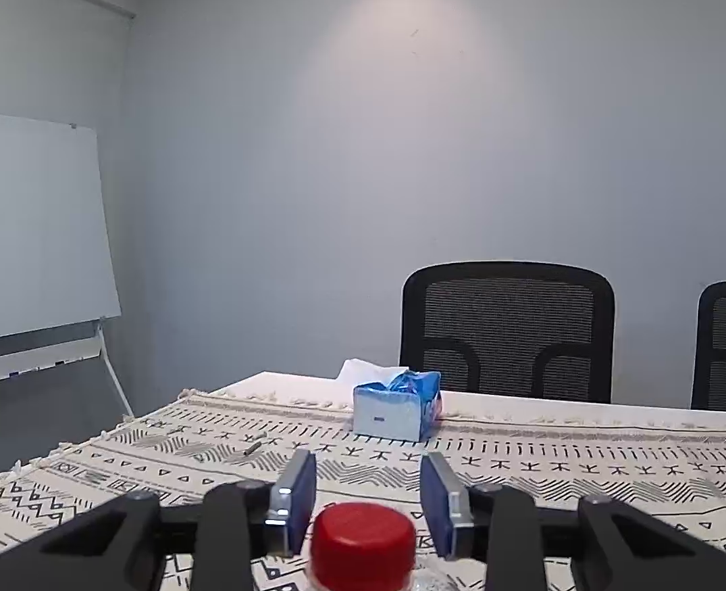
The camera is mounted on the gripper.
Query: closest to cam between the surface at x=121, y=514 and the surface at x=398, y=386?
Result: The surface at x=121, y=514 is in front.
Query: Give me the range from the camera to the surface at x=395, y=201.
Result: Close to 1.77 m.
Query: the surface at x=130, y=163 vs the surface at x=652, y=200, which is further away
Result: The more distant is the surface at x=130, y=163.
